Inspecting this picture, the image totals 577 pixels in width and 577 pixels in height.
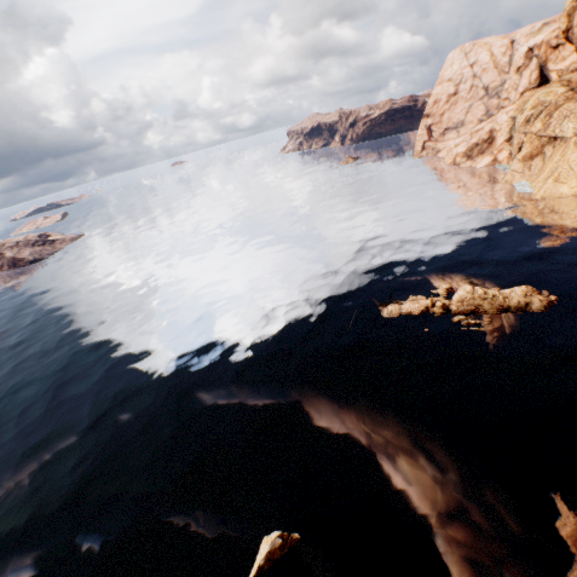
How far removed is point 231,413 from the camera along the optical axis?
38215 mm

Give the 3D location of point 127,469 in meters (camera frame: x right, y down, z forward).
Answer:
(-14.07, 15.85, 35.57)

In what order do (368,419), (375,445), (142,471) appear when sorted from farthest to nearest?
(142,471), (368,419), (375,445)

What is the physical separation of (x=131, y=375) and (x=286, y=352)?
66.0 feet

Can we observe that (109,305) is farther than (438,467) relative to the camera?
Yes

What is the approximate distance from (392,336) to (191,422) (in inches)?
873

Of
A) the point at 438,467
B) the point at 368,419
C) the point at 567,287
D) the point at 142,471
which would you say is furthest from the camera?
the point at 567,287

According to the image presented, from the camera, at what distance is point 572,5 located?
1847 cm

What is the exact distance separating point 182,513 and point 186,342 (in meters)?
25.3

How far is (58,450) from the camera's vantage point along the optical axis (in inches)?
1598

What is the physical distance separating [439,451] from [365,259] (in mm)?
36518

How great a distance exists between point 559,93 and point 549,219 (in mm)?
31636

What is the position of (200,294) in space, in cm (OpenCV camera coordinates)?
(-1486, 87, 6645)

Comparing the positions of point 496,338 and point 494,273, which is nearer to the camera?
point 496,338

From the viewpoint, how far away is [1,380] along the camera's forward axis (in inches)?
2284

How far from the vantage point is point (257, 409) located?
37624 mm

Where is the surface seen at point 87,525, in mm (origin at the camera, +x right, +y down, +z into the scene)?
(-15439, 18216, 31609)

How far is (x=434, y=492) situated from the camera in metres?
25.9

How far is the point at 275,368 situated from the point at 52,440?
79.5 ft

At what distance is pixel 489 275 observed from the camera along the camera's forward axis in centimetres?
4701

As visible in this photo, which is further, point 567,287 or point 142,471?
point 567,287

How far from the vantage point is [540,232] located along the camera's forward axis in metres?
53.1

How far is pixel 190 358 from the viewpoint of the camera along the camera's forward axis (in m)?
49.1
